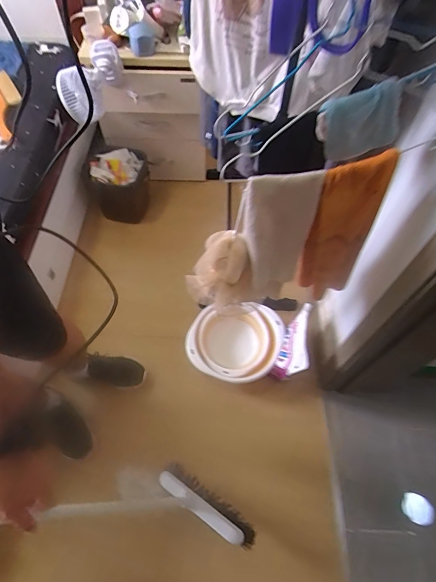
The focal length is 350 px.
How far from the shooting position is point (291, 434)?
1114mm

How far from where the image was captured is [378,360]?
94.1 centimetres

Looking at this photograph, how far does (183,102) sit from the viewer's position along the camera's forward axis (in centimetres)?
131.1

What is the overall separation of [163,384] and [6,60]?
4.588 ft

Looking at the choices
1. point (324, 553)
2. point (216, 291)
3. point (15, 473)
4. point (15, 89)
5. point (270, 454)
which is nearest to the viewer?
point (15, 473)

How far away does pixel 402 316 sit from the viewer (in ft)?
2.551

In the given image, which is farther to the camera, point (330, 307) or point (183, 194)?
point (183, 194)

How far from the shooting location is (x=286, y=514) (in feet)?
3.320

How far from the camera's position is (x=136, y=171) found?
4.863 feet

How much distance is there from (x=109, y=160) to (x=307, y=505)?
1409 millimetres

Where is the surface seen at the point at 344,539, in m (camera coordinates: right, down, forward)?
(0.344, 0.678, 0.961)

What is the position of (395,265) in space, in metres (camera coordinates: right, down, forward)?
(0.422, -0.061, 0.836)

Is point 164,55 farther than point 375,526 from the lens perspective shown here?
Yes

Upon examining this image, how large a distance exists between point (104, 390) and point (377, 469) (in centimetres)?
91.4

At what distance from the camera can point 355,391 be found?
119.3cm

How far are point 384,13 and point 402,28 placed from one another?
0.190 ft

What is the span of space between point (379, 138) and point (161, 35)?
1.077 metres

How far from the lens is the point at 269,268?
2.345ft

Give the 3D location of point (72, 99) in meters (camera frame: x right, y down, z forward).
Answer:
(-0.459, -0.605, 1.111)

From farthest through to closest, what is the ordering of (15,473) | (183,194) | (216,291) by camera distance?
(183,194), (216,291), (15,473)

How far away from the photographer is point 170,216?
1645 mm

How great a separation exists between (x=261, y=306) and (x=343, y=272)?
1.649ft

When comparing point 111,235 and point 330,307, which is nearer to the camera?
point 330,307
